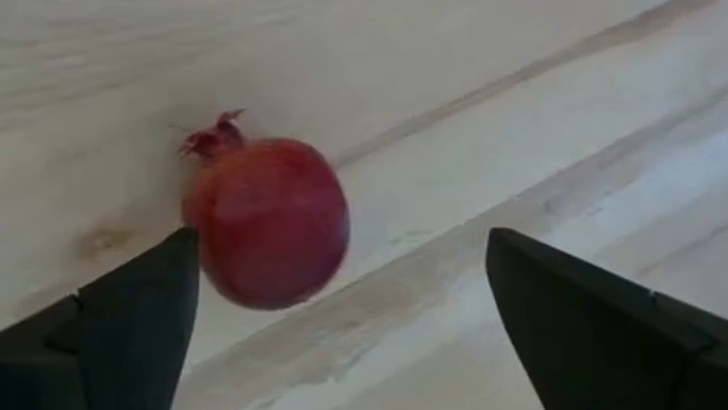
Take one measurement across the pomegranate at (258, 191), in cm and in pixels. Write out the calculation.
Actual span ≈ 5.9 cm
Opposite edges: (228, 111), (299, 300)
Apparent span = sqrt((299 - 228)^2 + (300 - 111)^2) = 202 px
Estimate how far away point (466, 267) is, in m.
0.196
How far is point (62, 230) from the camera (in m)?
0.144
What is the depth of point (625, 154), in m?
0.210
